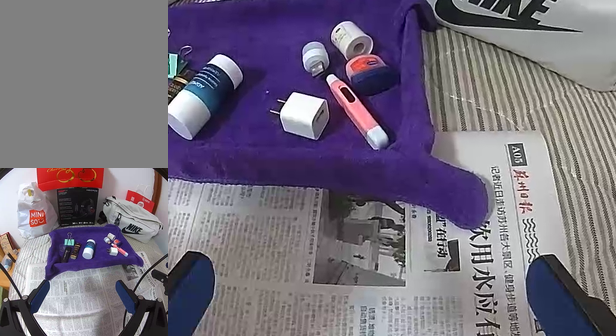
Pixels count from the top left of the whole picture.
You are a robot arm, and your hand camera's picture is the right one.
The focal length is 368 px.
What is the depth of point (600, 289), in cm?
21.2
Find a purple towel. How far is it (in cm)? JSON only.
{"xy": [256, 163], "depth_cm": 25.0}
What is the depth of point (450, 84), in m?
0.331
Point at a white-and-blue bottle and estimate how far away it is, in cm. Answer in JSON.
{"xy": [203, 97], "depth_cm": 28.5}
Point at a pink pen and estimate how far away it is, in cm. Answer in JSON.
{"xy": [356, 109], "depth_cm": 28.8}
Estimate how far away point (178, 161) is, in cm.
25.4
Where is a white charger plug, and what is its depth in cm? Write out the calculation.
Pixel: (303, 115)
Edge pixels: (281, 108), (327, 122)
Span in pixels = √((327 - 281)² + (122 - 108)²) = 48 px
True span ≈ 3.7 cm
Depth = focal length × true span / span in pixels = 368 × 3.7 / 48 = 28.4 cm
